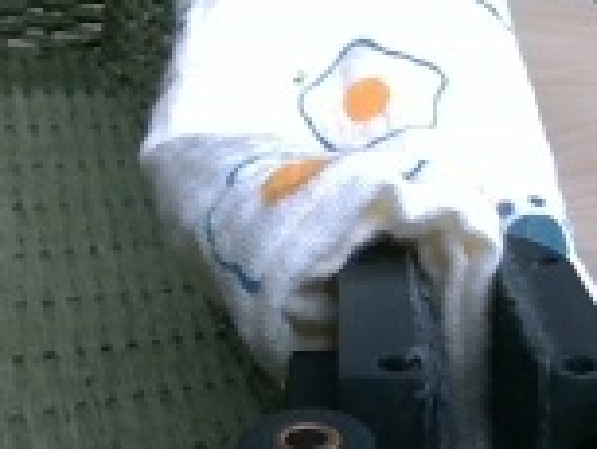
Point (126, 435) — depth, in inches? 11.1 in
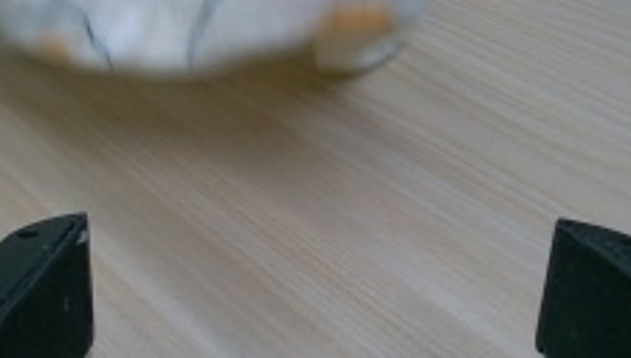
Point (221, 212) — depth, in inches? 7.4 in
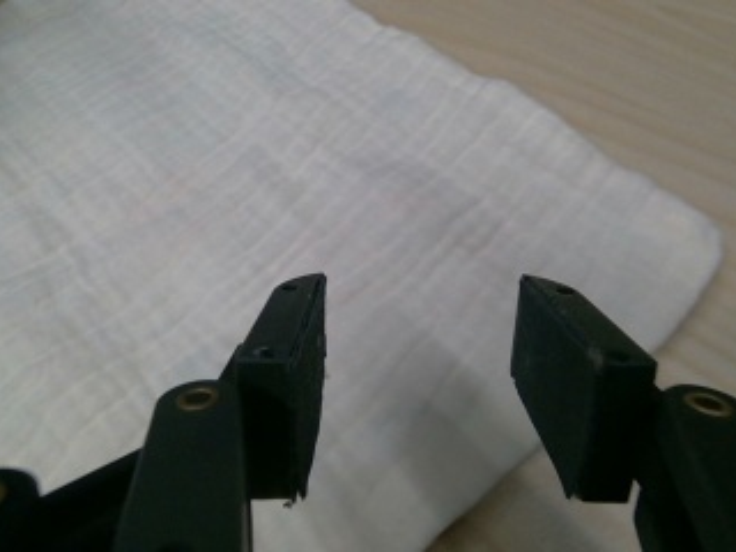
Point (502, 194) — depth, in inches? 6.4 in
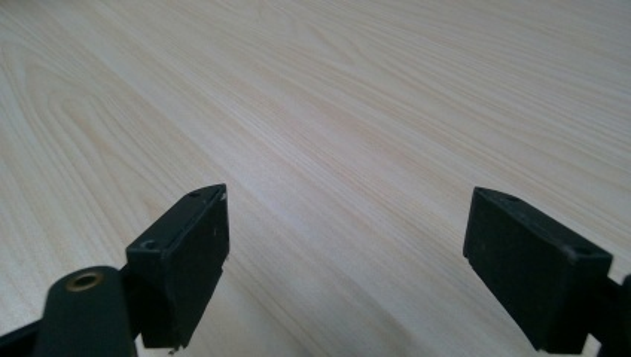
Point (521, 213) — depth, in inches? 3.1 in
